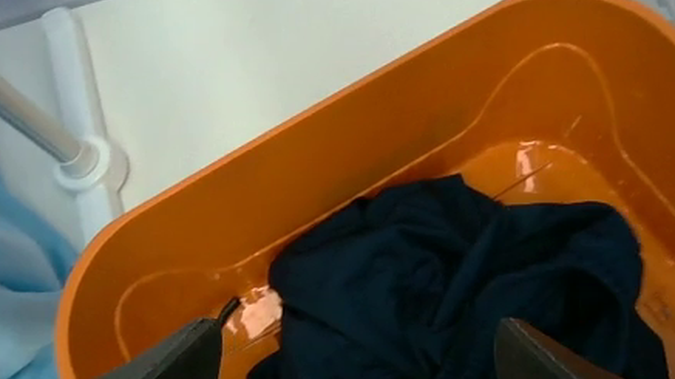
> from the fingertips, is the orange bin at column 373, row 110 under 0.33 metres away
Yes.
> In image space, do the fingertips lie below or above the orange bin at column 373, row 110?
Below.
